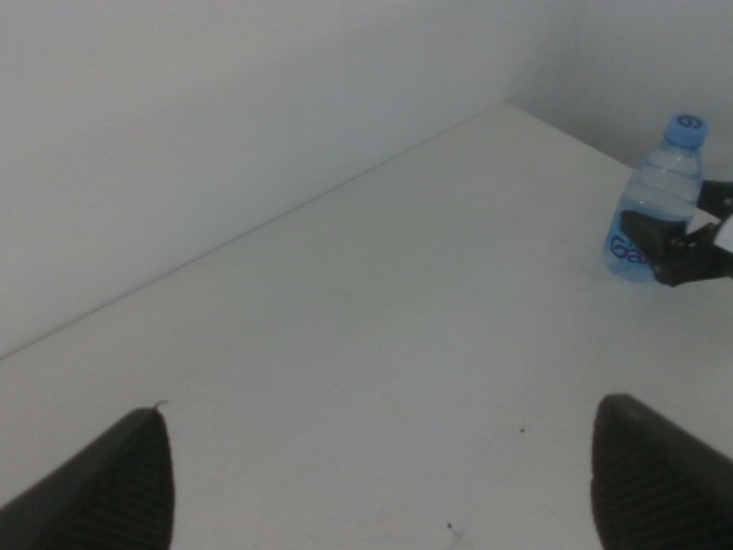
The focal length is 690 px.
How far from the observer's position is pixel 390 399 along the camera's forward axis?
0.593 meters

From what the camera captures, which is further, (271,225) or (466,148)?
(466,148)

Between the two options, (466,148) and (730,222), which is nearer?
(730,222)

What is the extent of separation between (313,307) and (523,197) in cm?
27.7

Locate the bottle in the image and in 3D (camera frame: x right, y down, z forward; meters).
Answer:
[657, 193], at (0.249, -0.070, 0.599)

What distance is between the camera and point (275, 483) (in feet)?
1.763

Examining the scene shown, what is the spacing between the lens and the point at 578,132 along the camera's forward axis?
106.2 centimetres

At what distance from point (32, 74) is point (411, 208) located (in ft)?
1.334

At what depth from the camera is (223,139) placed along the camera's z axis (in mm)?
654

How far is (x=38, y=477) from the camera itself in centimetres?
54.6

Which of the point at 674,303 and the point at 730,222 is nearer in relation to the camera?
the point at 730,222

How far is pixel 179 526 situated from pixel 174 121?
1.103ft

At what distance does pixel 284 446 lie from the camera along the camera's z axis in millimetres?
562

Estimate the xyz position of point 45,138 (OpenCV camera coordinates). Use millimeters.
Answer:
(-250, -106, 538)

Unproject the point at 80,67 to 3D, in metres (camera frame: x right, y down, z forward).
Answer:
(-0.217, -0.157, 0.525)

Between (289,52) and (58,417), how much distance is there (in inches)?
15.14

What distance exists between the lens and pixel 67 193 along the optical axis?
578 mm

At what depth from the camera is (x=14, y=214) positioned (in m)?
0.557
